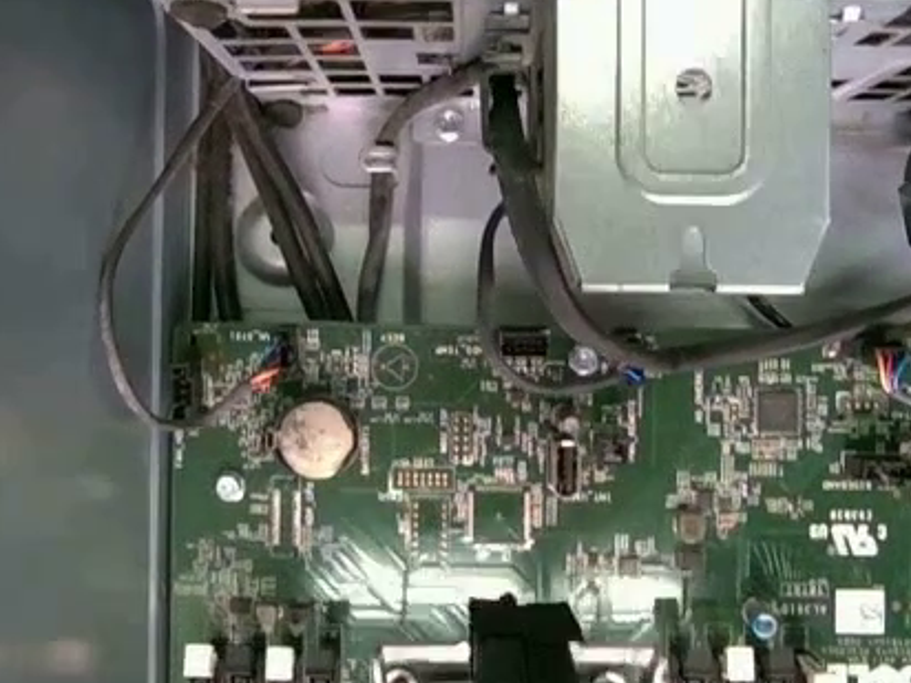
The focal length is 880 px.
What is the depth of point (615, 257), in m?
0.152
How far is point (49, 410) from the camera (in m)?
0.173
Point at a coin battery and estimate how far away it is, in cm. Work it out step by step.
Pixel: (321, 438)
Endpoints: (293, 472), (336, 407)
Size in pixels = √((336 − 293)² + (472 − 407)²) = 78 px
Real size ≈ 2.0 cm
Depth = focal length × real size / size in pixels = 880 × 2.0 / 78 = 22.6 cm
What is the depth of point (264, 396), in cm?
23.5
